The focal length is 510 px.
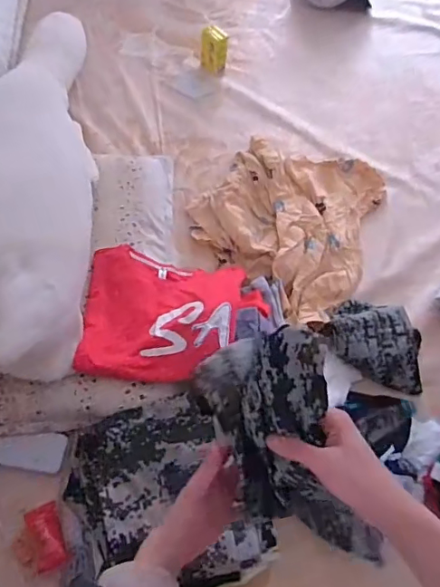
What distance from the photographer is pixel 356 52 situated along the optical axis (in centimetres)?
155.1

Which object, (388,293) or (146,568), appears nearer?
(146,568)

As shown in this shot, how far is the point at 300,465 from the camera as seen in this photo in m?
0.481

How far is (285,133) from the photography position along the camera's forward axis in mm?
1352

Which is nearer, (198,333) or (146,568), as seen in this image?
(146,568)

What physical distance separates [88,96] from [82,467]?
97.5cm

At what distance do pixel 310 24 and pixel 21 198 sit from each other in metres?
1.093

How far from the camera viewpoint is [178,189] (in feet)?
4.091

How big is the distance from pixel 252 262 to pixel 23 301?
51.1cm

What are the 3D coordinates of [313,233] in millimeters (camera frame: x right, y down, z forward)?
(208, -133, 1145)

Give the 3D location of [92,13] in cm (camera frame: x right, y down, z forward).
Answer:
(-37.6, -82.7, 151.7)

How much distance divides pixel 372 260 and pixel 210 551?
0.730 m

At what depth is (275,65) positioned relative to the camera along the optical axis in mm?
1477

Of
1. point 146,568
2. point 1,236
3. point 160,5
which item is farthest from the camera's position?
point 160,5

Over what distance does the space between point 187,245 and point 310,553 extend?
0.672 m

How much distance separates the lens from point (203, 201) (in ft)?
3.996

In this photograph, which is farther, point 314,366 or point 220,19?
point 220,19

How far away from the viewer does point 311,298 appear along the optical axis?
107.4 cm

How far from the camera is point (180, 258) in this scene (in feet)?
3.814

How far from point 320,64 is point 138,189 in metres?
0.689

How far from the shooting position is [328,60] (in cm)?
149.0

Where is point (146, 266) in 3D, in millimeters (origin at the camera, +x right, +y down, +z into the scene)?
(-151, -54, 1045)

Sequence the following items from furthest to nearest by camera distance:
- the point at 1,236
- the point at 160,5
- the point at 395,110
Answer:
the point at 160,5
the point at 395,110
the point at 1,236
